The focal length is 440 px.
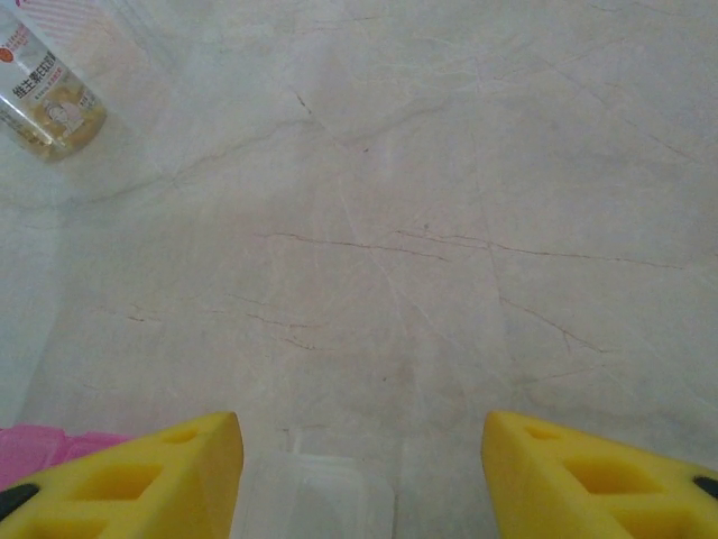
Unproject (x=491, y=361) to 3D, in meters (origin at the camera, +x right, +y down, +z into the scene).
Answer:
(0.034, 0.022, 0.109)

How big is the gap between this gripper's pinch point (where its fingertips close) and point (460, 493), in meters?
0.026

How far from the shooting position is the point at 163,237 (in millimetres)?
182

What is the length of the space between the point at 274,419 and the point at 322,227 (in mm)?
65

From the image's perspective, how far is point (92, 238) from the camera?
201mm

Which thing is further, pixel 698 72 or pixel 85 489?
pixel 698 72

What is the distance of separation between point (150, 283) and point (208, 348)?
46mm

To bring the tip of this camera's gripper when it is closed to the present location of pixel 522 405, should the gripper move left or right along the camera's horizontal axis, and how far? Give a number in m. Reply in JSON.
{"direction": "right", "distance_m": 0.037}

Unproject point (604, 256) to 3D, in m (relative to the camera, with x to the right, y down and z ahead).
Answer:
(0.064, -0.004, 0.112)

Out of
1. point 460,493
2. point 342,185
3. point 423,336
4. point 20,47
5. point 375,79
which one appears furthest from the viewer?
point 20,47

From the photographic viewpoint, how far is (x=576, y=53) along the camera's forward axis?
152mm

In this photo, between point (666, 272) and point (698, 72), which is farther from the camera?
point (698, 72)

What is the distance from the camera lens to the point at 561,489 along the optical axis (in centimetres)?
6.1

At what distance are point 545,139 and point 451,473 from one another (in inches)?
4.03

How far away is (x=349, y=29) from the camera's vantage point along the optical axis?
0.214m

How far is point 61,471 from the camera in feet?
0.218

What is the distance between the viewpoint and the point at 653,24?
0.146m

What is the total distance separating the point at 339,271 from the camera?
140 mm

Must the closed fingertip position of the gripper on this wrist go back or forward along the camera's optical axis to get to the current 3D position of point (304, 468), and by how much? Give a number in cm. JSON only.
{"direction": "forward", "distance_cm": 1.9}

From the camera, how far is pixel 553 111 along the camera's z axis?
5.61 inches

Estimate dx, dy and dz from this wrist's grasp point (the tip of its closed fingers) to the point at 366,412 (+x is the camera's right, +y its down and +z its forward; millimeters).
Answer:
(2, 1, 21)

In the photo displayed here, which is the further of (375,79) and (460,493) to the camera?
(375,79)

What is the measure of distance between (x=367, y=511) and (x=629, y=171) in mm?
113

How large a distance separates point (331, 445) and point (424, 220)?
2.81 inches

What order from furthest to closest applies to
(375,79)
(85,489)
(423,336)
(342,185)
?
1. (375,79)
2. (342,185)
3. (423,336)
4. (85,489)

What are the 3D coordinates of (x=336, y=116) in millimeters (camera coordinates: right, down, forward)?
(-7, -64, 183)

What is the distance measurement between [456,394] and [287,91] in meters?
0.161
